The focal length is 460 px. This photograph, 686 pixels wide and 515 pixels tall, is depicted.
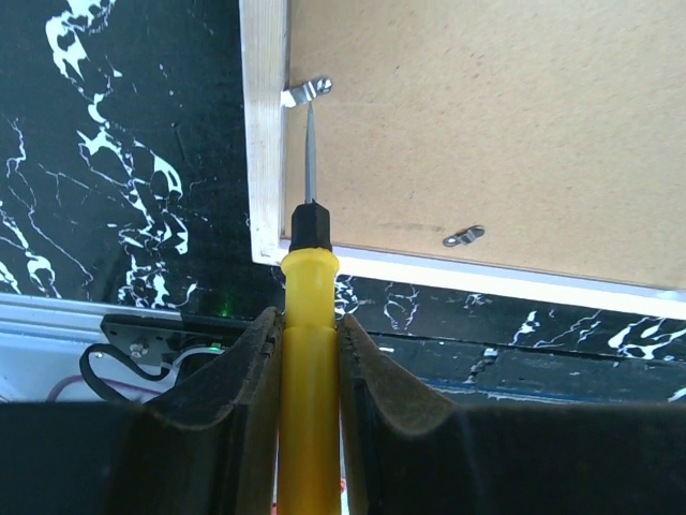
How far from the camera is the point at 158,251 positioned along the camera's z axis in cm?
29.8

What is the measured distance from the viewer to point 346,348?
108 mm

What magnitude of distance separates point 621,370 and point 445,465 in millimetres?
388

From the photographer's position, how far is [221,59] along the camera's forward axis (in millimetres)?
196

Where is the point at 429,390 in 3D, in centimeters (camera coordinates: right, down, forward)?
(1.6, 2.4, 8.5)

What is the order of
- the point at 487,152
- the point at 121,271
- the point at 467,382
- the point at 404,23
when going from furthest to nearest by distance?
the point at 467,382, the point at 121,271, the point at 487,152, the point at 404,23

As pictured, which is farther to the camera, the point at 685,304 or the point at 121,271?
the point at 121,271

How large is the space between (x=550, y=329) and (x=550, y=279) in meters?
0.077

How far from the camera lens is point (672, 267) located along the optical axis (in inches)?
10.06

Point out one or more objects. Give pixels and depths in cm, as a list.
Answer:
- small metal clip [306,94]: 19.4 cm
- yellow-handled screwdriver [308,365]: 11.6 cm

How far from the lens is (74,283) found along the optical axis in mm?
334

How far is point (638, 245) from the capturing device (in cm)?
24.5

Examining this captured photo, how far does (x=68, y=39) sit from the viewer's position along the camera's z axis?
192 mm

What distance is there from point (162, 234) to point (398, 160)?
157 mm

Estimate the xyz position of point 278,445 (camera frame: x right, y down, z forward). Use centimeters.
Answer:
(-1.6, 4.5, 10.9)

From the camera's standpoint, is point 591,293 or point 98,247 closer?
point 591,293

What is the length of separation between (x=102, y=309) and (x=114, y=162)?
0.546 ft

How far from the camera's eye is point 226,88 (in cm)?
20.6
